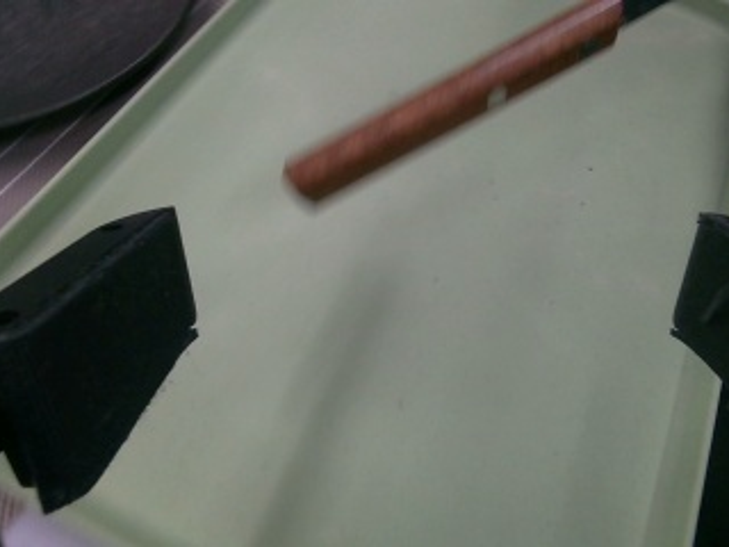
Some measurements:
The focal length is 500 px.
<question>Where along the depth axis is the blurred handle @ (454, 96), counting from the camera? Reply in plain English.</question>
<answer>The blurred handle @ (454, 96) appears at a camera distance of 13.4 cm.</answer>
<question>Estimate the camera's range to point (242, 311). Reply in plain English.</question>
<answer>The estimated depth of point (242, 311) from the camera is 19.4 cm.</answer>
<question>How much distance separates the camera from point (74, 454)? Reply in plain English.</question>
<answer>In this image, the depth of point (74, 454) is roughly 6.5 cm.</answer>
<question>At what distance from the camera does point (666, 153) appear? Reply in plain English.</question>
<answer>From the viewpoint of this photo, point (666, 153) is 24.4 cm away.</answer>
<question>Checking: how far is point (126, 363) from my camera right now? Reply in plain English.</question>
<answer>Point (126, 363) is at a depth of 7.4 cm.</answer>
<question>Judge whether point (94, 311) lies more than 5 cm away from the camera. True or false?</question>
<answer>True.</answer>
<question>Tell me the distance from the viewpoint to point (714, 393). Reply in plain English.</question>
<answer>Point (714, 393) has a depth from the camera of 18.3 cm.</answer>
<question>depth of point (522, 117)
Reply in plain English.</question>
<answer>The distance from the camera to point (522, 117) is 24.6 cm.</answer>
